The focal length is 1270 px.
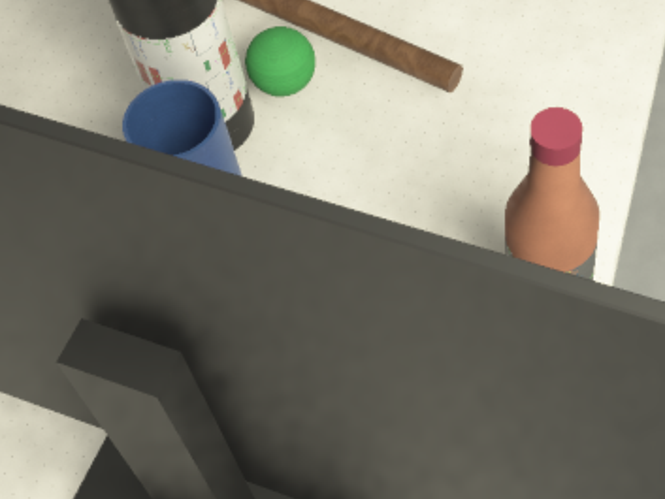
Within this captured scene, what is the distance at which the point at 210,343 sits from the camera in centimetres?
59.5

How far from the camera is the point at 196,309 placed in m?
0.565

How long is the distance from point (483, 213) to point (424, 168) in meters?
0.062

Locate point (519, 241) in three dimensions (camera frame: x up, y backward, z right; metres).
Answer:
(0.005, -0.787, 0.116)

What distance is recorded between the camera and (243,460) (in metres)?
0.737

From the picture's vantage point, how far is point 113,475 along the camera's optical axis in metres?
0.882

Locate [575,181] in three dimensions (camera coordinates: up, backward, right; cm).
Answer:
(4.0, -74.5, 14.4)

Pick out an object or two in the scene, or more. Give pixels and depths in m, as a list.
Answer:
- hammer (324, 17): 1.048 m
- ball (279, 61): 0.997 m
- monitor (228, 353): 0.596 m

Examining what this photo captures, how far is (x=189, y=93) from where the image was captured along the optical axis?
3.053 feet

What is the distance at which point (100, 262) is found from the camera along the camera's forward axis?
564 millimetres

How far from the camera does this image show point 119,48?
1.090 m

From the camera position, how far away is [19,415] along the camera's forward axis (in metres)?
0.925
